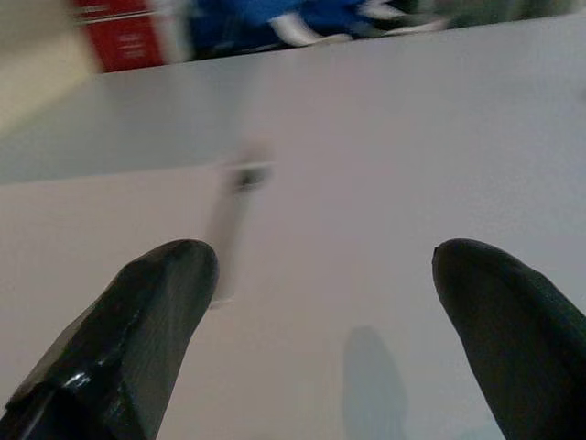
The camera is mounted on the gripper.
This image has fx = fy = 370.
**Question:** From the camera, how far is the point at 361,345? I need it in centimetres. Round it. Number only.
**Answer:** 18

**Question:** Quick one: how much further out is the point at 353,378 than the point at 548,390? I need it in centimetres. Round it. Number only.
**Answer:** 10

**Question:** Do you think the point at 472,320 or the point at 316,412 is closer to the camera?
**Answer:** point at 472,320

**Question:** Estimate depth: the point at 426,16. I need it in centimetres. Round it. Number only.
**Answer:** 82

**Question:** depth of the point at 464,337
I need it in centimetres. Round it. Number only.
**Answer:** 9

**Question:** The point at 472,320 and the point at 426,16: distance? I need it in centimetres. Round it. Number only.
**Answer:** 92

